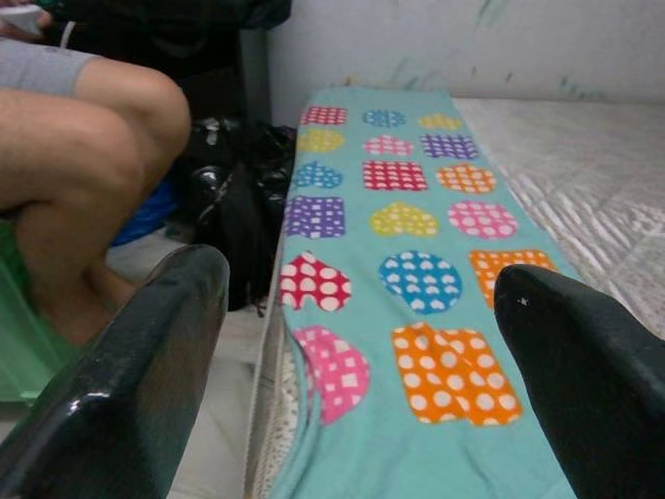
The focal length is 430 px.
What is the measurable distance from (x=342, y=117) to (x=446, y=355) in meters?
0.767

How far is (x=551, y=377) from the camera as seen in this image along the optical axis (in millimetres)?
80

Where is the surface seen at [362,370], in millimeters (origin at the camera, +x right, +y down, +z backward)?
(27, 136, -474)

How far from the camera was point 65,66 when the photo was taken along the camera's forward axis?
648mm

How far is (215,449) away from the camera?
813 mm

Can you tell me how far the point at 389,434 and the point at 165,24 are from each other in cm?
90.9

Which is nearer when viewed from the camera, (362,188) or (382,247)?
(382,247)

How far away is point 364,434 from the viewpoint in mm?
415

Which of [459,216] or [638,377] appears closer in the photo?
[638,377]

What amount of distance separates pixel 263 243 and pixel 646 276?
2.360 ft

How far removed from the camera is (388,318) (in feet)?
1.776

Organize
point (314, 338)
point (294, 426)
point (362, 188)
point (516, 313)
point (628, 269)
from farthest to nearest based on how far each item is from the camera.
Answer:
1. point (362, 188)
2. point (628, 269)
3. point (314, 338)
4. point (294, 426)
5. point (516, 313)

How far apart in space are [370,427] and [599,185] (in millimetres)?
742

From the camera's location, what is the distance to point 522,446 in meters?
0.410

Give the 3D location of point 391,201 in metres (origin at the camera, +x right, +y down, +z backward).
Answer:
(0.098, -0.085, -0.780)

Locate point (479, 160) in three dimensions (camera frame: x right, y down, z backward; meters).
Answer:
(0.312, -0.191, -0.937)

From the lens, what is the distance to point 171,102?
653mm

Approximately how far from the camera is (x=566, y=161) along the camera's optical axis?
3.165ft

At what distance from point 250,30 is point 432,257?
721mm

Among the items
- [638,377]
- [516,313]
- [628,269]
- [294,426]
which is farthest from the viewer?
[628,269]

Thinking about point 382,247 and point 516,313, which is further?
point 382,247

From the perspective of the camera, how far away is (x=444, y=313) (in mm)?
553

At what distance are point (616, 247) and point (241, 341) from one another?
78.5cm
